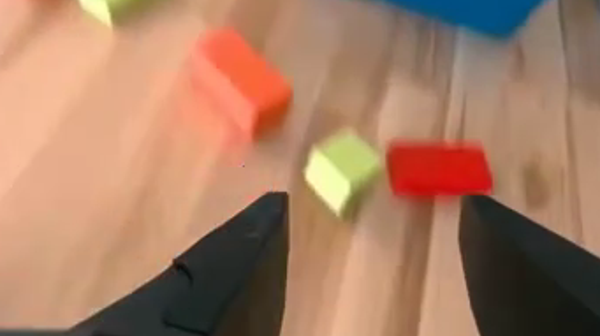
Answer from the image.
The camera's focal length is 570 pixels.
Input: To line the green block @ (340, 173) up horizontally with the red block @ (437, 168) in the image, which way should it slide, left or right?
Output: right
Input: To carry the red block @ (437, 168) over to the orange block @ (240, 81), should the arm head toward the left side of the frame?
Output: yes
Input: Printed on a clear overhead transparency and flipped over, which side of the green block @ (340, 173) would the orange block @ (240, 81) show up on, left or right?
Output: right
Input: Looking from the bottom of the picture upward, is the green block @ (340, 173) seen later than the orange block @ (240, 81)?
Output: no
